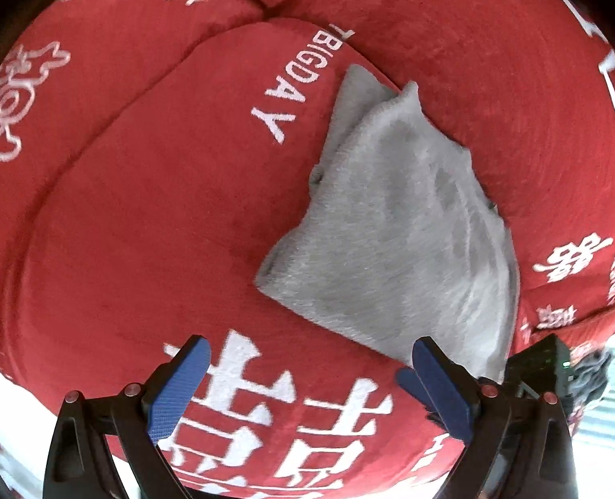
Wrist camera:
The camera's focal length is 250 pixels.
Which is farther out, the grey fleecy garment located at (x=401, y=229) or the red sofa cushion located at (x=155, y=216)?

the grey fleecy garment

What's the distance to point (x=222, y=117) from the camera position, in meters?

around 0.173 m

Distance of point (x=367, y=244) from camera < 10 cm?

no

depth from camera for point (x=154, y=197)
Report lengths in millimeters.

around 147 mm

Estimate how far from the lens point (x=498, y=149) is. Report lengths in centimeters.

around 25.3 cm

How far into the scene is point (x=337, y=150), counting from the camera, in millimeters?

around 192 mm

